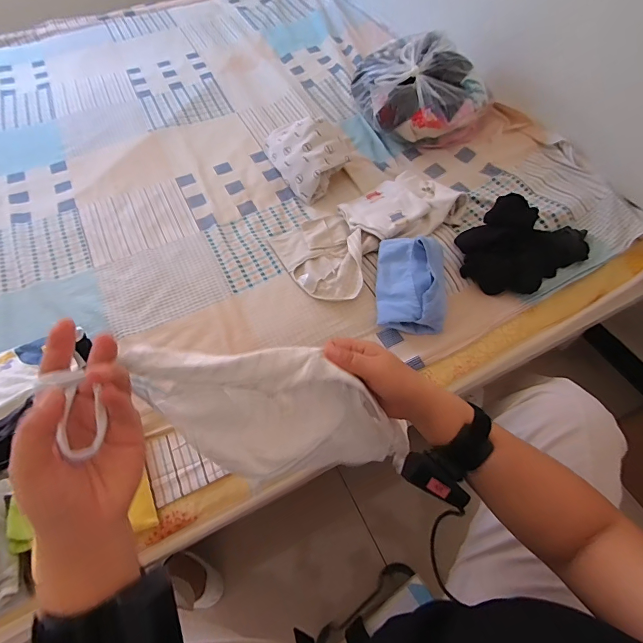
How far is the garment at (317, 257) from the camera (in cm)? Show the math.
Endpoints: (269, 241), (379, 241)
Actual span ~ 20.4 cm
Apparent span = 379 - 269 = 110 px
Focal length ~ 380 px
Distance from the camera = focal length * actual span / apparent span = 380 * 20.4 / 110 = 70.5 cm
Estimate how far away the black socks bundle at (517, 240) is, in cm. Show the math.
Endpoints: (454, 244), (588, 244)
Actual span ~ 23.9 cm
Apparent span = 588 - 454 = 134 px
Distance from the camera = focal length * actual span / apparent span = 380 * 23.9 / 134 = 67.8 cm
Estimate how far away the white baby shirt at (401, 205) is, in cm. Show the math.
Endpoints: (338, 207), (465, 200)
Actual span ~ 25.3 cm
Apparent span = sqrt((465 - 338)**2 + (207 - 200)**2) = 127 px
Distance from the camera = focal length * actual span / apparent span = 380 * 25.3 / 127 = 75.7 cm
